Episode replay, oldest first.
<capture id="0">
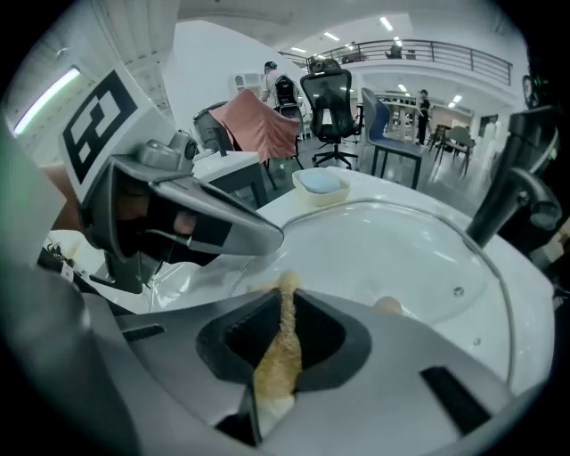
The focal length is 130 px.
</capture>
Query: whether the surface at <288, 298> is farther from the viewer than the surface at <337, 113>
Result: no
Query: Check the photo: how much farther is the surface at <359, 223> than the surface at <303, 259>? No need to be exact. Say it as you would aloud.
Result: twenty-five millimetres
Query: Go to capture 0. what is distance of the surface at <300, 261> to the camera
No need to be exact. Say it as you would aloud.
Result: one hundred forty-two millimetres
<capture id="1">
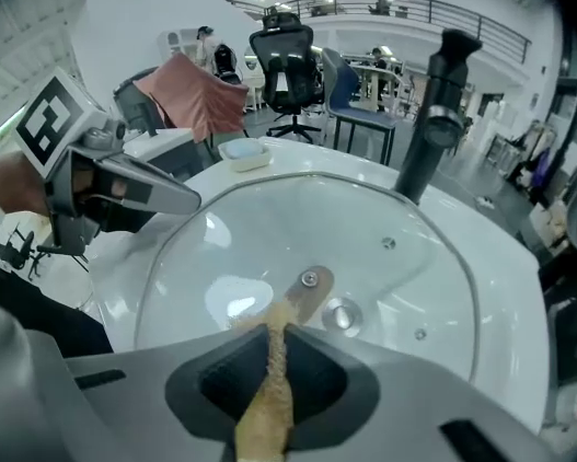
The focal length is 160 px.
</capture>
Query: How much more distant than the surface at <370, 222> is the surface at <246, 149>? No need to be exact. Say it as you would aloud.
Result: fifty-nine millimetres
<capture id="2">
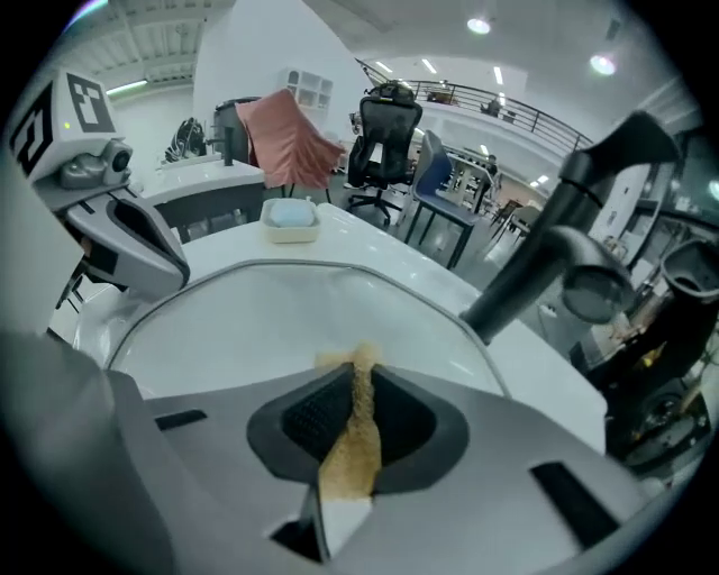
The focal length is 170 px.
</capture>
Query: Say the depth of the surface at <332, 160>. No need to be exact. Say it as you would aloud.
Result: one thousand one hundred thirty millimetres
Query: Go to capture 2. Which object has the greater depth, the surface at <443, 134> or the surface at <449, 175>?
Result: the surface at <443, 134>
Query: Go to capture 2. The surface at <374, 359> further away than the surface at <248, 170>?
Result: no
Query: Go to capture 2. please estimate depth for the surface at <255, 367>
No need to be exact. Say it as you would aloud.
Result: one hundred six millimetres
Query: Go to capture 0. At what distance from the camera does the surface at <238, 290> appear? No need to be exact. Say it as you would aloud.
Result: one hundred seventeen millimetres
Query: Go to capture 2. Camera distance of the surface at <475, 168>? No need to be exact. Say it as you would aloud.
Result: nine hundred twenty-nine millimetres
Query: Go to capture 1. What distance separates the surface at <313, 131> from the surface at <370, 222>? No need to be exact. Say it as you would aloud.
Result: one thousand eight hundred fifty-five millimetres
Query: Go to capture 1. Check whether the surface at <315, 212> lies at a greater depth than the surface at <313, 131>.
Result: no
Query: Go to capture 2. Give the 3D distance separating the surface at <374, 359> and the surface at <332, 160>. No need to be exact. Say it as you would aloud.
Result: one thousand four hundred fifty-nine millimetres
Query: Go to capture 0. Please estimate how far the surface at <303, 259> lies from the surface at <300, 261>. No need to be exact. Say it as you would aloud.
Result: four millimetres
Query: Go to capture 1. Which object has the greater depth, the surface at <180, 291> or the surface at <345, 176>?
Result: the surface at <345, 176>
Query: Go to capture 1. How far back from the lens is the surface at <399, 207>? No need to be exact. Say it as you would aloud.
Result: one hundred ninety-three millimetres
